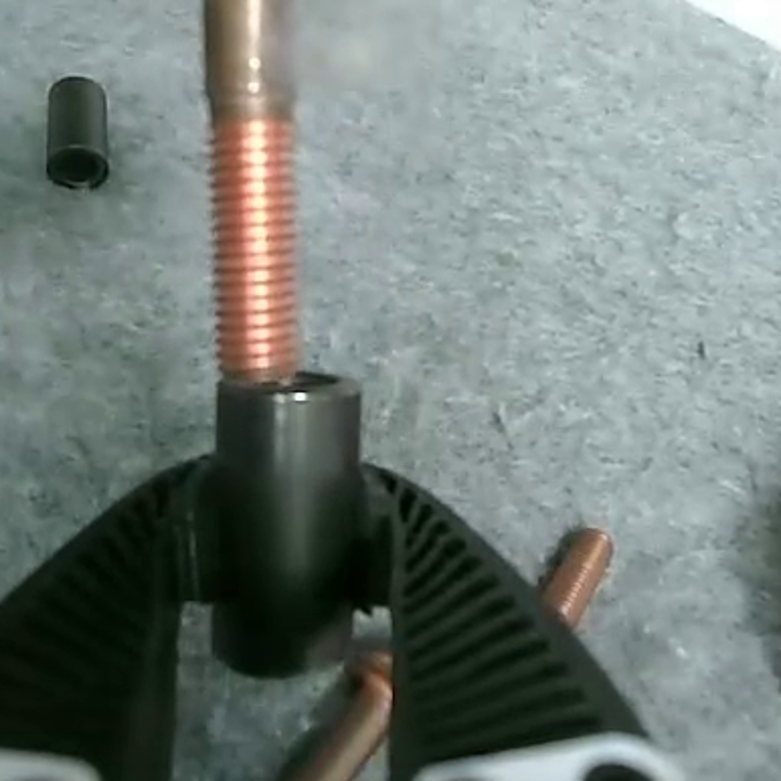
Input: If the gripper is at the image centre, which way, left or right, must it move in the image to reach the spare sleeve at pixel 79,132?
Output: left
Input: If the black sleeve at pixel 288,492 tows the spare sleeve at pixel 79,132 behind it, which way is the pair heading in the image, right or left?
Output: right
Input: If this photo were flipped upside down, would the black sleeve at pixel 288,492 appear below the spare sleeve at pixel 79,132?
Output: no
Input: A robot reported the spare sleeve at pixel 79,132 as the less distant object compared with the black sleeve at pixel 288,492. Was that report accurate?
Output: no
